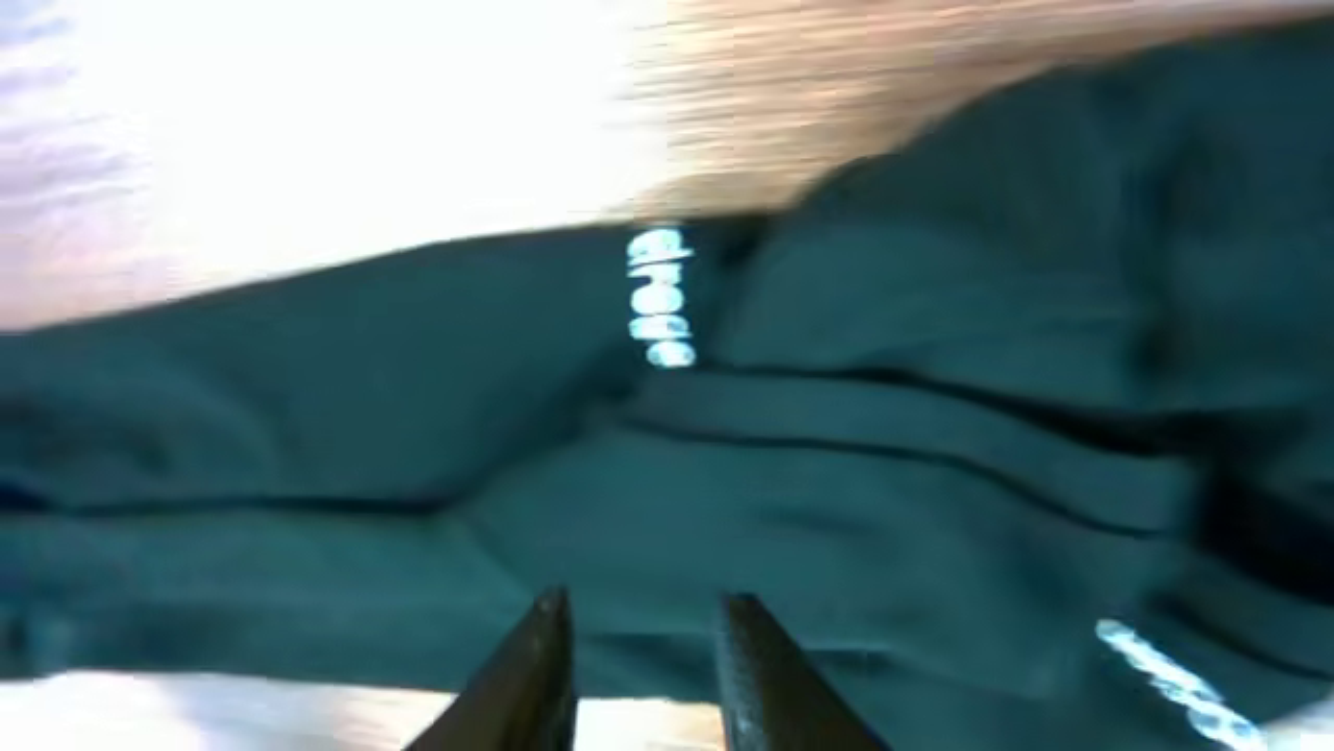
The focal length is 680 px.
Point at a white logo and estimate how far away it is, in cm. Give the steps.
Pixel: (655, 253)
Endpoints: (660, 228), (662, 368)
Size in the image = √((662 − 660)² + (368 − 228)²) = 140 px
Real size ≈ 3.9 cm
Distance = focal length × real size / size in the image = 680 × 3.9 / 140 = 18.9 cm
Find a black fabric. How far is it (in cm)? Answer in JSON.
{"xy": [984, 447], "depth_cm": 18.0}
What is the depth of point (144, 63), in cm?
20.1
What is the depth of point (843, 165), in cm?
16.4
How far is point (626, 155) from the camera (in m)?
0.177
